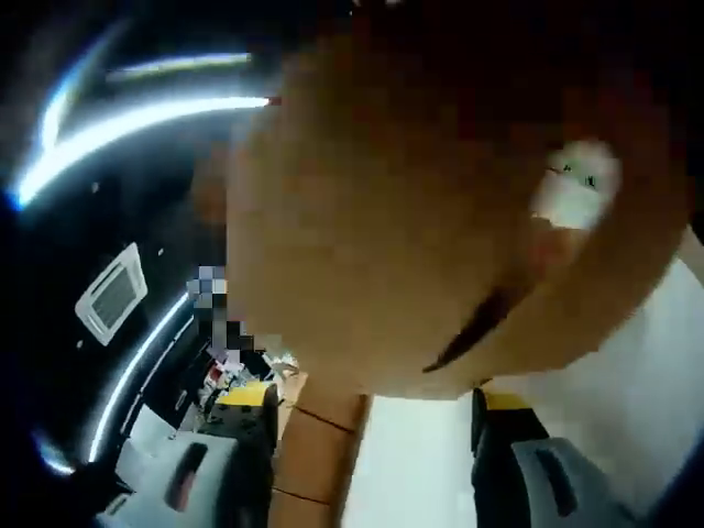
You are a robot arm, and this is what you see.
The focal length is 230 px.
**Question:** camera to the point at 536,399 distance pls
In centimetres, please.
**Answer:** ~10.4 cm

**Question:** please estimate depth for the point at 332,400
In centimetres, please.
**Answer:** ~24.9 cm

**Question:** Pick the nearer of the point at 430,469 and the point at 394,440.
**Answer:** the point at 430,469

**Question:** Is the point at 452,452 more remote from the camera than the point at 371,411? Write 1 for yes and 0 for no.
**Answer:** 0

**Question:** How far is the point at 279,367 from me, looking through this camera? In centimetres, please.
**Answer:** ~27.9 cm

